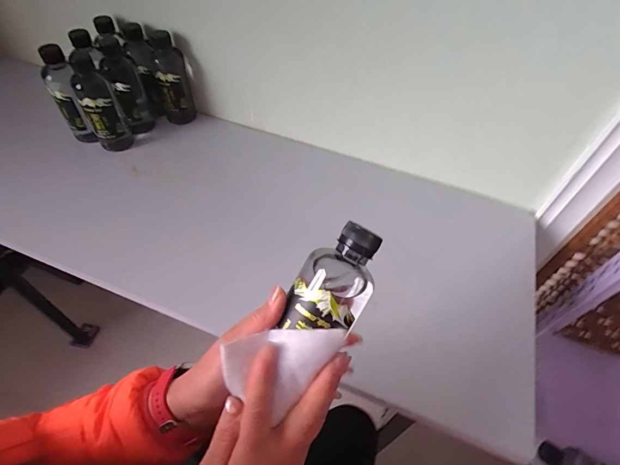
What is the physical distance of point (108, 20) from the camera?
25.27 inches

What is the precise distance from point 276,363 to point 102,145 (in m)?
0.598

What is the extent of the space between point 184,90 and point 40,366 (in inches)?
43.29

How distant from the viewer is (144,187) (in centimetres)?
75.5

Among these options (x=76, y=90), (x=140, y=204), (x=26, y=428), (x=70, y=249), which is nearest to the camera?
(x=26, y=428)

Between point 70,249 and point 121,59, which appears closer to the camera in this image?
point 121,59

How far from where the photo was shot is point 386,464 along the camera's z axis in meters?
1.099

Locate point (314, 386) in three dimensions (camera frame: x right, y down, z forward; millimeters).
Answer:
(3, 116, 274)

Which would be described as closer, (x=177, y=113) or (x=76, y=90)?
(x=76, y=90)

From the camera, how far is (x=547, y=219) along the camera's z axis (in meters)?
0.625

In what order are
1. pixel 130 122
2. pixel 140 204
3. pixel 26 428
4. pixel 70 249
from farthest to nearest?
pixel 70 249, pixel 140 204, pixel 130 122, pixel 26 428

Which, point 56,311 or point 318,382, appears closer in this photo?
point 318,382

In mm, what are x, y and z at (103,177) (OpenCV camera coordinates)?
(-415, -110, 734)

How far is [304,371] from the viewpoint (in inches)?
10.71

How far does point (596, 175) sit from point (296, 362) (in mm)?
543

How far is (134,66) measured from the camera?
2.140ft

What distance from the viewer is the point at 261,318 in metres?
0.280

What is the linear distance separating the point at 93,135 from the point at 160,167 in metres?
0.128

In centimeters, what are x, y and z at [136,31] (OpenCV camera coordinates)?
(-30.8, -35.7, 64.8)

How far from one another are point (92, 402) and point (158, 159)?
0.516 metres

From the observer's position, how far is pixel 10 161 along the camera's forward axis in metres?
0.745

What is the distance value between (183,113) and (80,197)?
28.5 centimetres

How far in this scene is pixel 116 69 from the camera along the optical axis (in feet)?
2.102
